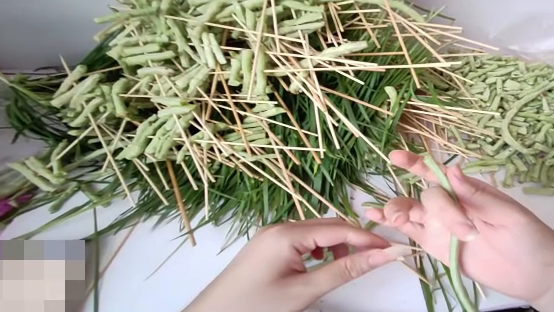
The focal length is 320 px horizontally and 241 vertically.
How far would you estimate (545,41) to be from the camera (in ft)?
1.253

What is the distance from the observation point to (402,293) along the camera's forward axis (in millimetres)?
278

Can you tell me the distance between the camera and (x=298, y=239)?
8.06 inches

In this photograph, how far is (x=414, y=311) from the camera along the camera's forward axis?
263 millimetres

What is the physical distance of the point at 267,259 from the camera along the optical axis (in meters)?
0.201

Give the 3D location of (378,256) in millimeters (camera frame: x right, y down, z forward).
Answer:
(63, 84, 193)

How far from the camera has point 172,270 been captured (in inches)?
14.35

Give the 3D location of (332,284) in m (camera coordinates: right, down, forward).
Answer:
(0.034, 0.100, 0.191)

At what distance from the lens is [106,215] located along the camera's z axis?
1.412 ft

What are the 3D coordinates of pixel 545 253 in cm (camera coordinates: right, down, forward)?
(14.9, 7.7, 14.5)

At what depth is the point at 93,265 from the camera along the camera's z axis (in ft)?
1.264

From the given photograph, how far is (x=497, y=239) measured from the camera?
6.23 inches
